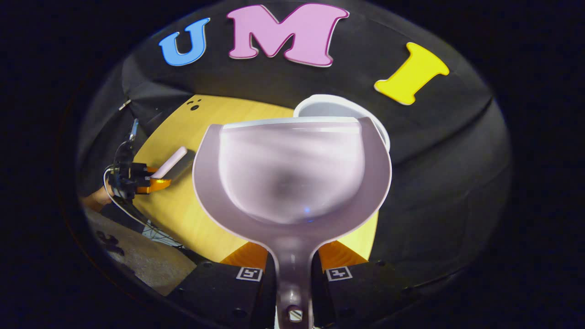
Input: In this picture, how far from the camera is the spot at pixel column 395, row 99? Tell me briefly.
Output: 0.355 metres.
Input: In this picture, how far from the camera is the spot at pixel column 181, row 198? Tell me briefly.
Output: 0.353 metres.
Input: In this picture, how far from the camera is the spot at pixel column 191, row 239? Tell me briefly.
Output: 0.296 metres.
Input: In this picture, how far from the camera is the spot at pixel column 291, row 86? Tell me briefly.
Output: 0.470 metres.
